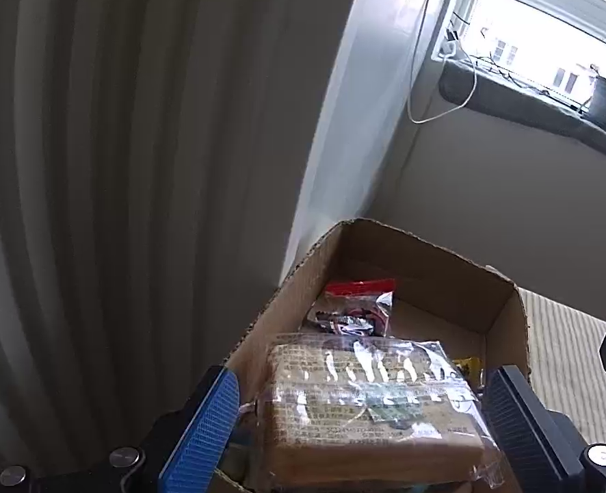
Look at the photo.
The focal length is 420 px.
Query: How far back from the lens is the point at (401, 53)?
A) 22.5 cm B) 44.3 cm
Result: B
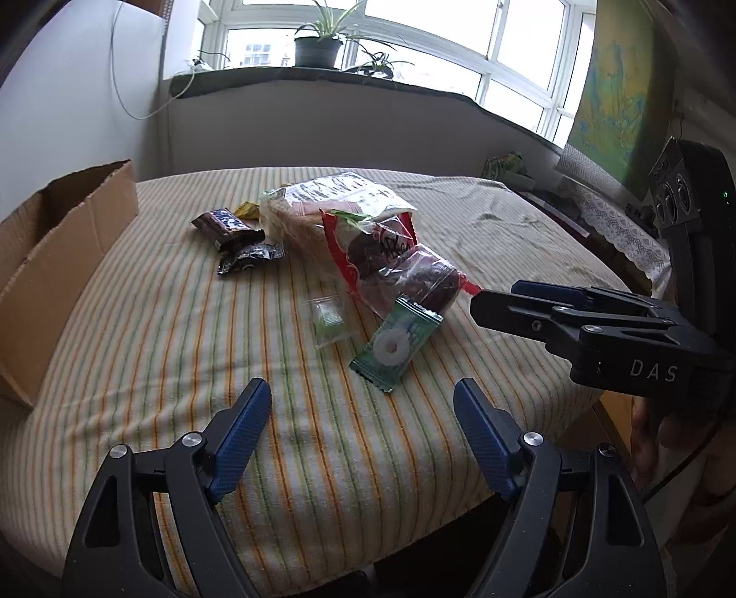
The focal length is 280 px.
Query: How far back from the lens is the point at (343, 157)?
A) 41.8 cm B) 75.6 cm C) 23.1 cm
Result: B
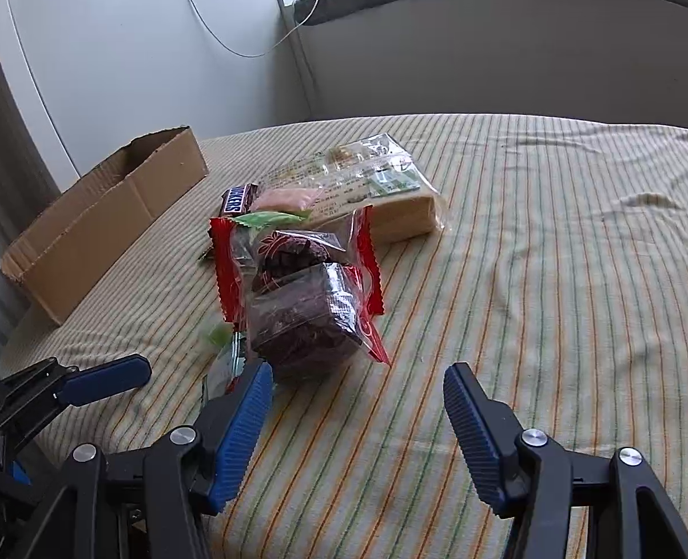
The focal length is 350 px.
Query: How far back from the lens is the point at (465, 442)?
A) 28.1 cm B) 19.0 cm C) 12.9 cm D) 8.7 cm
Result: D
